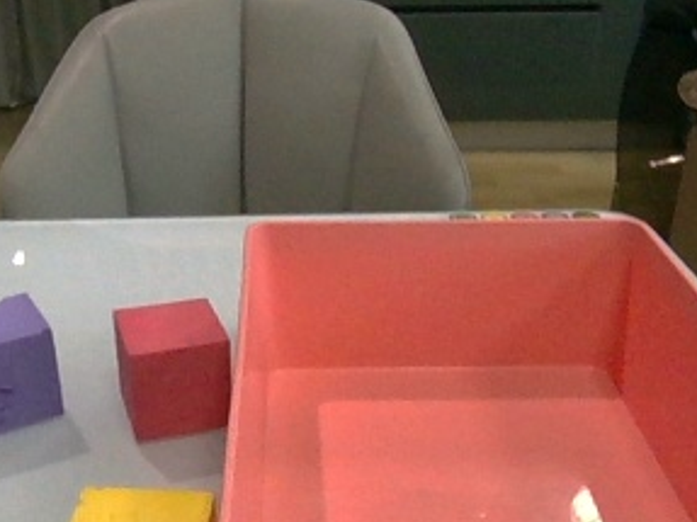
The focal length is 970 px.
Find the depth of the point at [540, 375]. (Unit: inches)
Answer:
About 25.2 inches
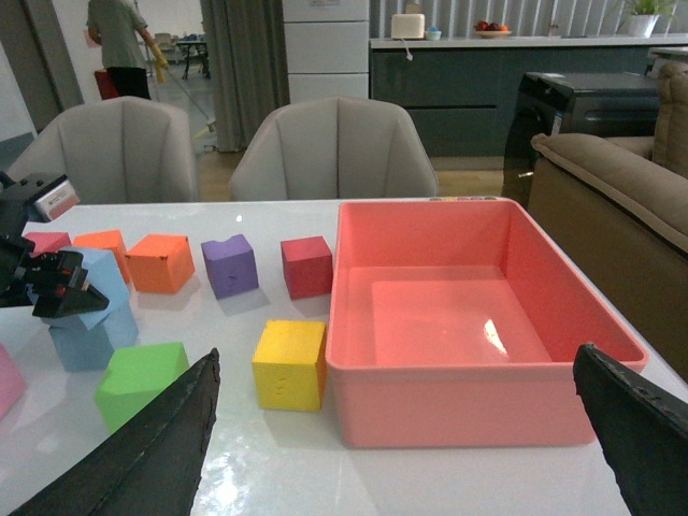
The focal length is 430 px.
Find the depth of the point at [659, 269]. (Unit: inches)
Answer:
About 40.9 inches
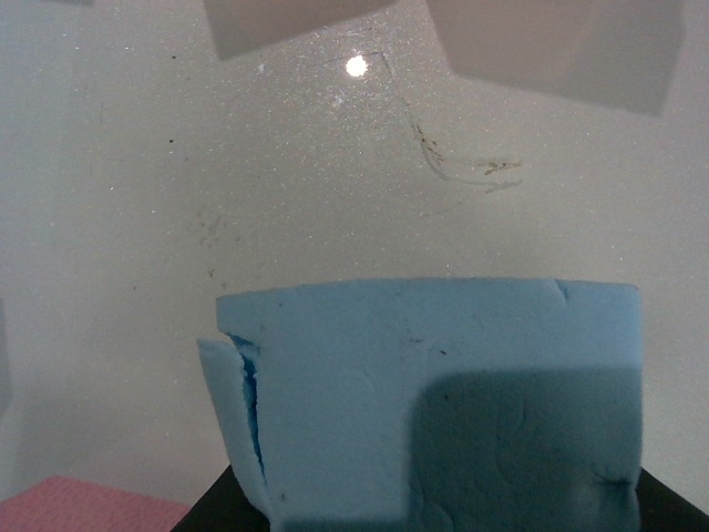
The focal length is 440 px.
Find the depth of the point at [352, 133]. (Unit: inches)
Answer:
About 5.5 inches
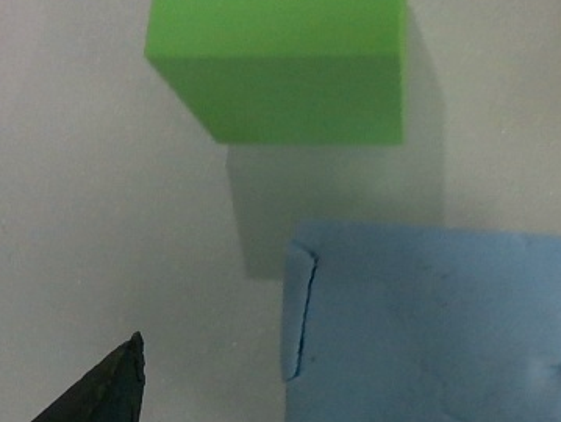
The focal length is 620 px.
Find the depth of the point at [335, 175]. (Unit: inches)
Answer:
About 8.1 inches
